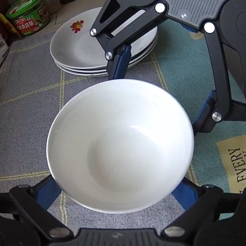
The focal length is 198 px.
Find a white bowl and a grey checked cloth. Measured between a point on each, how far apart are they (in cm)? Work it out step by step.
White bowl: at (119, 146), depth ≈ 17.4 cm
Grey checked cloth: at (22, 109), depth ≈ 30.6 cm
Difference across the image ≈ 16.9 cm
Depth difference = 30.6 - 17.4 = 13.2 cm
Total distance = sqrt(difference across the image^2 + depth difference^2) = sqrt(16.9^2 + 13.2^2) = 21.4 cm
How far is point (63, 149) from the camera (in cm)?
15.4
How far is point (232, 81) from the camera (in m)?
0.261
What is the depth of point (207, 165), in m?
0.214
